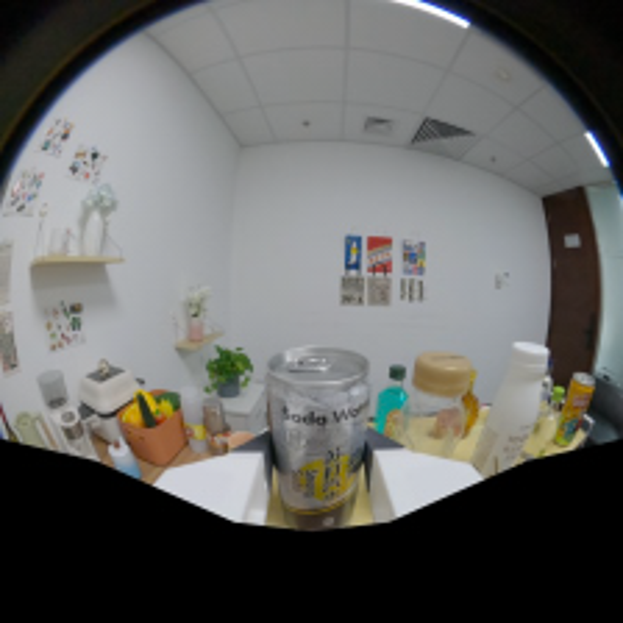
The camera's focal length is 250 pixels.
From the viewpoint, the point at <324, 148> is farther than the shiny cylindrical metal soda can at <318, 432> by approximately 1.70 m.
Along the camera's viewing axis, the point at <362, 401> is 0.10 m out.
The distance from the camera to the point at <265, 215> is 1.89 m.
The distance from the camera to the point at <182, 237> is 1.20 m.
